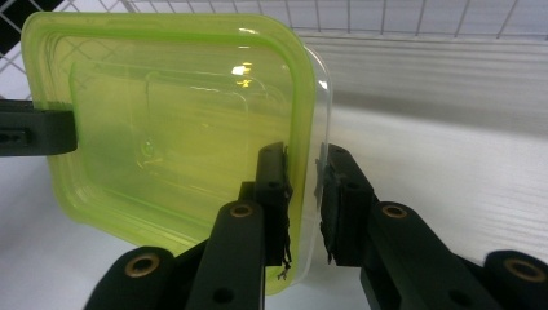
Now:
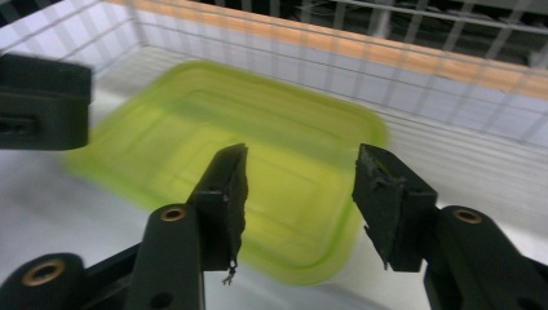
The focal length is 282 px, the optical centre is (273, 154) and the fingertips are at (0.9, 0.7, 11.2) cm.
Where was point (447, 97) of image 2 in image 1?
[454, 3]
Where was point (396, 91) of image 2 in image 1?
[391, 10]
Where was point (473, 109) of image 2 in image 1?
[486, 10]
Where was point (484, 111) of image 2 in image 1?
[499, 10]
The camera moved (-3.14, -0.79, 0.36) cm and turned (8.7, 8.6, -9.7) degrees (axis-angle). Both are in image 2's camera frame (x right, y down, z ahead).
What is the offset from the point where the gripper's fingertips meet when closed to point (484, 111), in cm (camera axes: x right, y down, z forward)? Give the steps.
Same point in image 1: (499, 10)
Lens distortion: small
Without the rotation = (499, 10) rotated by (-8.7, -8.6, 9.7) degrees = (442, 102)
Parallax in x = 442 - 484 = -42 px
Pixels from centre = 442 - 273 = 169 px
Depth = (focal length × move right - pixels from centre × move ahead) / parallax = (282 × (-3.14) - 169 × 0.36) / (-42) = (-885.48 - 60.84) / (-42) = -946.32 / (-42) = 22.5 cm
Right of the camera ≈ 17.0 cm
Down from the camera ≈ -3.5 cm
Offset = (right, down, depth) - fingertips = (17.0, -3.5, 22.5) - (0.9, 0.7, 11.2) = (16.1, -4.2, 11.3) cm
Between the fingers? no
